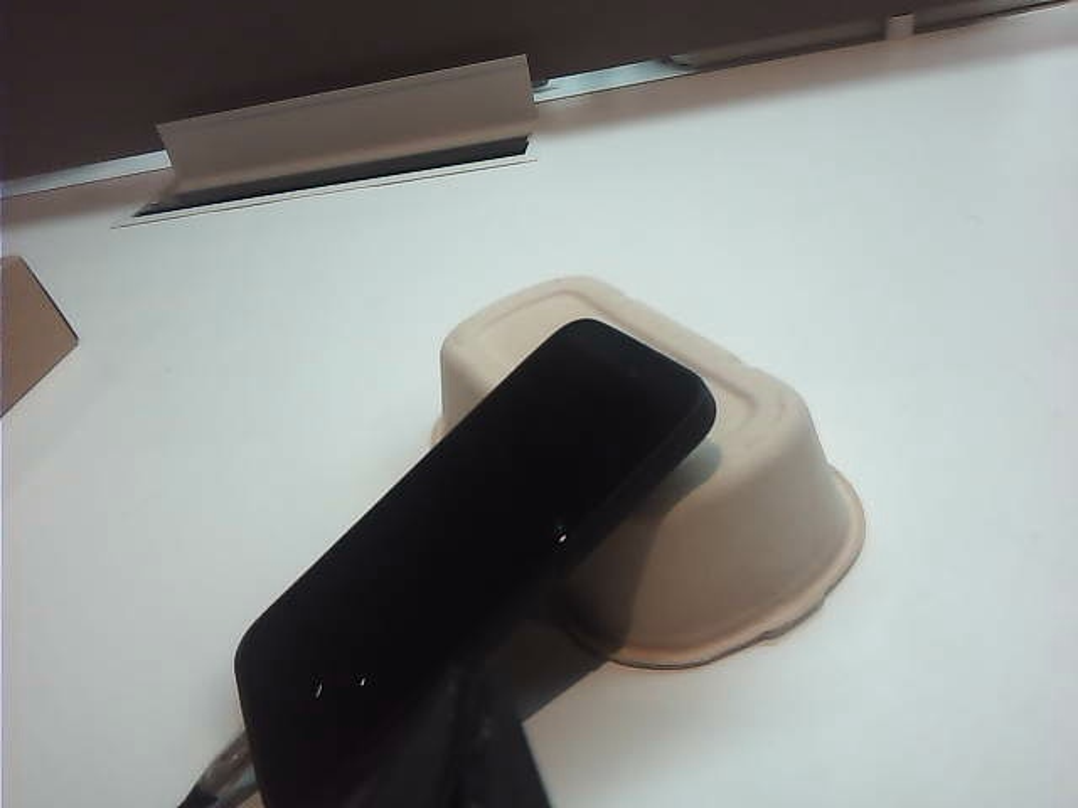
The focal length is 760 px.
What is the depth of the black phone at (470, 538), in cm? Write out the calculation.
True span: about 16.1 cm
Endpoints: (254, 770), (649, 348)
Span in pixels = sqrt((649 - 254)^2 + (770 - 348)^2) = 578 px
Distance from the camera = focal length * true span / span in pixels = 760 * 16.1 / 578 = 21.2 cm
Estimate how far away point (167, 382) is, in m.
0.443
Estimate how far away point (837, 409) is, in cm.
31.0
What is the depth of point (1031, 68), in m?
0.563
